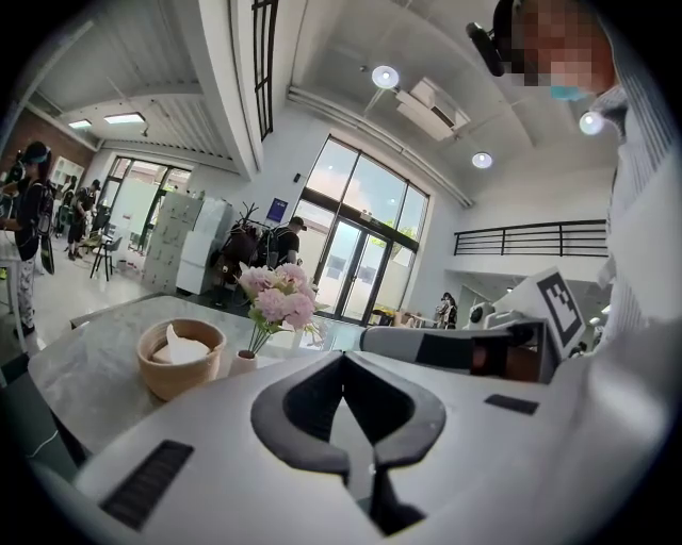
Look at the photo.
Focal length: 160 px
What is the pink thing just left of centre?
Flowers
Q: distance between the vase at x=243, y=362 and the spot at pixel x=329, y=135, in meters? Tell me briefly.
approx 5.1 meters
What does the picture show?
It shows a gripper's view of a table with a bowl and a vase of flowers in a large, bright room with people in it.
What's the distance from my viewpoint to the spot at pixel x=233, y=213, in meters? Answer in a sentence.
I'd estimate 2.8 meters.
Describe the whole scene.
A fisheye view shows a bright, high-ceilinged room with tall windows and several people in the background. In front are dark gripper jaws, and beyond them a table holds a round tan bowl with white tissue and a small vase of pink flowers. A person in a light top stands close on the right.
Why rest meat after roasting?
Resting helps the meat keep more of its juices when it is cut.
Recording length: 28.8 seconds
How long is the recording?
The recording is 28.8 seconds long.
